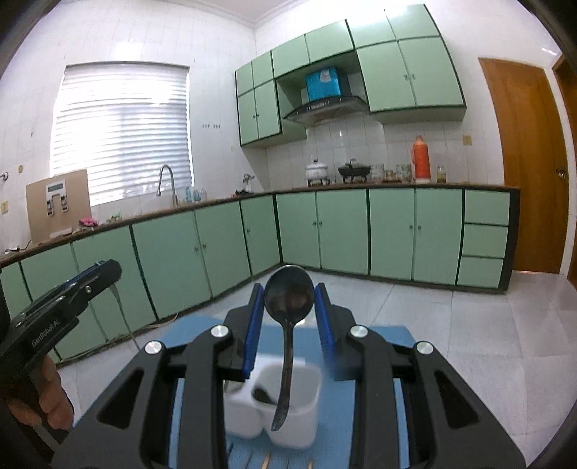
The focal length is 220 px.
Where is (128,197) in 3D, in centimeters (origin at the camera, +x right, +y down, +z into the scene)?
(-137.1, -33.2, 150.4)

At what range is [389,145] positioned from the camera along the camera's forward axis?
1816 millimetres

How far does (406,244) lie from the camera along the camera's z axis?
1466 mm

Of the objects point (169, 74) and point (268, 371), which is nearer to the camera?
point (268, 371)

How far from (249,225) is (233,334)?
6.208ft

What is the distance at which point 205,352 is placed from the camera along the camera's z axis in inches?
2.44

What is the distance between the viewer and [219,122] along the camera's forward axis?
84.61 inches

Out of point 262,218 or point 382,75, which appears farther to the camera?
point 262,218

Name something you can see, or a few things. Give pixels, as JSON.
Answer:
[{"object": "blue mat", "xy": [397, 338]}]

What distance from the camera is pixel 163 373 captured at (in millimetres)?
53

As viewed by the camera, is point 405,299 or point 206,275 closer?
point 405,299

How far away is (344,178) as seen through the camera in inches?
75.12

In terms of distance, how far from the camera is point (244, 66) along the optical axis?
2039 millimetres

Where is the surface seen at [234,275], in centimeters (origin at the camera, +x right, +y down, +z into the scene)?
(-46.5, 32.8, 181.8)

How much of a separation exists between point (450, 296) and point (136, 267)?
7.098 ft

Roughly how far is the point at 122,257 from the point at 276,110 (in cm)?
189.1

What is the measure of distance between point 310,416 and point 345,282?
5.499ft

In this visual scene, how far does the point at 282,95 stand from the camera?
1985mm
